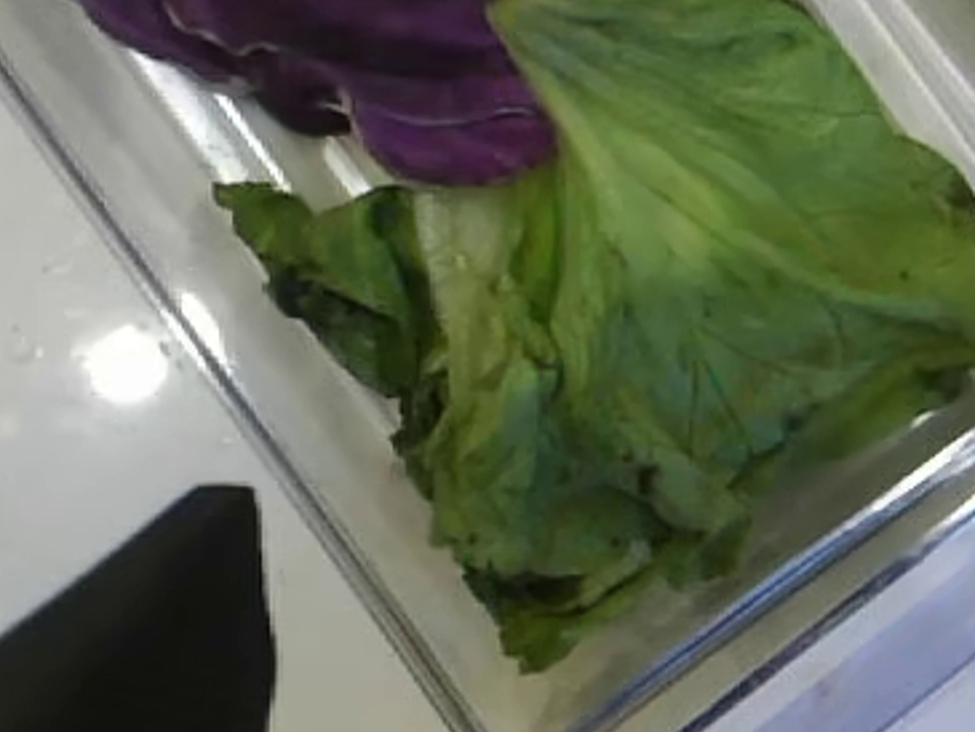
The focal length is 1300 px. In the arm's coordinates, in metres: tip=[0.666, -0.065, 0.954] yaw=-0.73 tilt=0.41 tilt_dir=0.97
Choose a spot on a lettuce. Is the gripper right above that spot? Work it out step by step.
Lettuce: at (621, 340)
Spot straight below the gripper: (654, 451)
Gap right in the picture ~ -0.005 m
Gap up in the picture ~ 0.017 m
Picture right, in the arm's axes = (cos(yaw), sin(yaw)) = (cos(-0.73), sin(-0.73)) = (0.745, -0.667)
Picture up, in the arm's axes = (-sin(yaw), cos(yaw)) = (0.667, 0.745)
Move = gap right * picture right + gap up * picture up = -0.005 * (0.745, -0.667) + 0.017 * (0.667, 0.745) = (0.008, 0.016) m
Goal = tip + move = (0.666, -0.065) + (0.008, 0.016) = (0.674, -0.049) m
Distance to move = sqrt(0.008**2 + 0.016**2) = 0.018 m
Lined up (within 0.02 m)? 0.018 < 0.02, so yes
